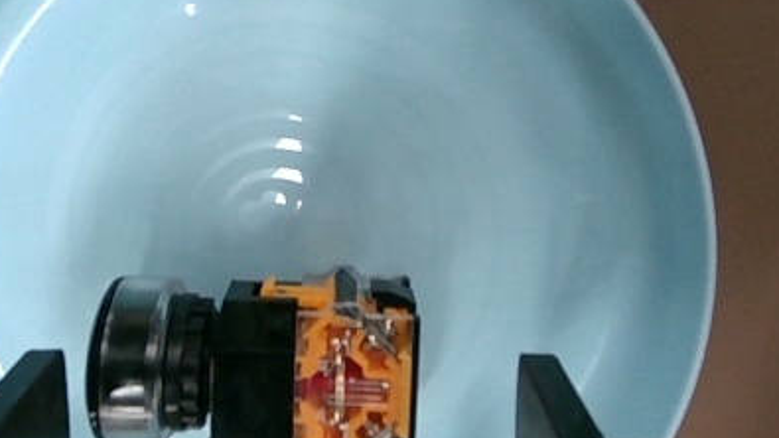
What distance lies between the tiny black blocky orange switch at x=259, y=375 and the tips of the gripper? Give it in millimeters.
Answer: 17
